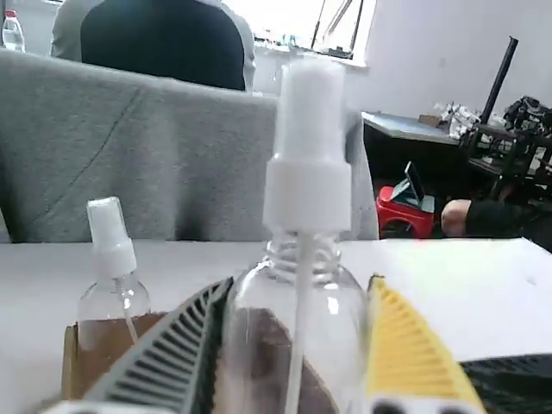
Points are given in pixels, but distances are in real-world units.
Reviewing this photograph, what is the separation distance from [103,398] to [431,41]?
3247 millimetres

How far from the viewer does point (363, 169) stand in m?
0.555

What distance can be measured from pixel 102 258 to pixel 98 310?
35 mm

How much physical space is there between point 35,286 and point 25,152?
0.143 meters

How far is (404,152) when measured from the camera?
2.155 meters

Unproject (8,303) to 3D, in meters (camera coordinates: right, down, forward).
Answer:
(-0.252, 0.089, 0.365)

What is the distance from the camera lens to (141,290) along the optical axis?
0.255 m

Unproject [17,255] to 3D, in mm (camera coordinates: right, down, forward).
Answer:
(-291, 53, 438)

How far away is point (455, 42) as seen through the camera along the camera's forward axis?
9.429 ft

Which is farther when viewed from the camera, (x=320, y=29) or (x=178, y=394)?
(x=320, y=29)

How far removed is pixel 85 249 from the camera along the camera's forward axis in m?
0.473

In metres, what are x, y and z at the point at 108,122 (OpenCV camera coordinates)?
(-0.179, -0.090, 0.413)

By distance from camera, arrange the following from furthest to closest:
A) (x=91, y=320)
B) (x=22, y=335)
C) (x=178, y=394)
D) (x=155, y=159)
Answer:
(x=155, y=159)
(x=22, y=335)
(x=91, y=320)
(x=178, y=394)

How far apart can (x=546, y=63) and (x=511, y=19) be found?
489 mm

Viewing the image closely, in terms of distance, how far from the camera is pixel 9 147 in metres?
0.413

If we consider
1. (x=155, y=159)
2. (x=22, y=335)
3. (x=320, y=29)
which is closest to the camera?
(x=22, y=335)

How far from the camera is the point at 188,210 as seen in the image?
0.496 metres

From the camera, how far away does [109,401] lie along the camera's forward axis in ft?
0.243

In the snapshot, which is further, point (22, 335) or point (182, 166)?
point (182, 166)

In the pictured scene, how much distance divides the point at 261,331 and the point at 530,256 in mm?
698

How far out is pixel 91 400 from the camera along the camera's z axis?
2.92 inches

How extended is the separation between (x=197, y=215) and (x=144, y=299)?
25.2cm

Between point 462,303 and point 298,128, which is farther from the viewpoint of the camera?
point 462,303
